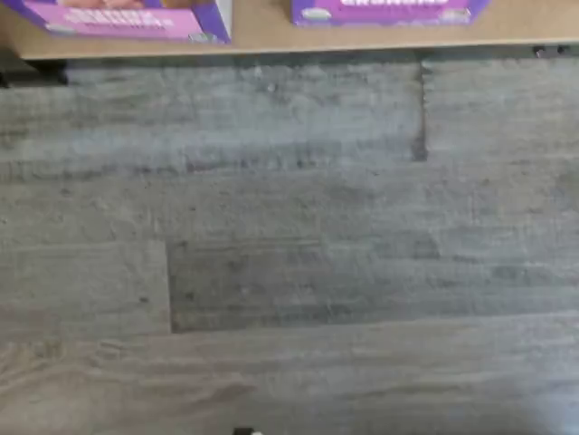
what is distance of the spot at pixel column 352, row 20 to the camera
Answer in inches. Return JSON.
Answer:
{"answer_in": 16.0}
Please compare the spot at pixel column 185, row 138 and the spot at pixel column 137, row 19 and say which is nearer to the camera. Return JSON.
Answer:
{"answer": "spot at pixel column 137, row 19"}
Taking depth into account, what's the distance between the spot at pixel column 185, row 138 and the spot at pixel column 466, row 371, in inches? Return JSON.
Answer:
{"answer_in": 13.0}
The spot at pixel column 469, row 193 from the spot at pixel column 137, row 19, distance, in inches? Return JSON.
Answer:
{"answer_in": 12.3}
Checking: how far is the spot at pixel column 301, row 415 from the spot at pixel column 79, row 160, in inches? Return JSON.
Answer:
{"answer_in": 12.1}
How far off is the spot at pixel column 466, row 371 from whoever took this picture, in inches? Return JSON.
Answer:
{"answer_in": 19.5}
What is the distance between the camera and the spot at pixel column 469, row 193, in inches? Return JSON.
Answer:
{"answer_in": 19.5}
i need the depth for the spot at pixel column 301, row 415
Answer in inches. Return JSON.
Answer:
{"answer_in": 19.6}
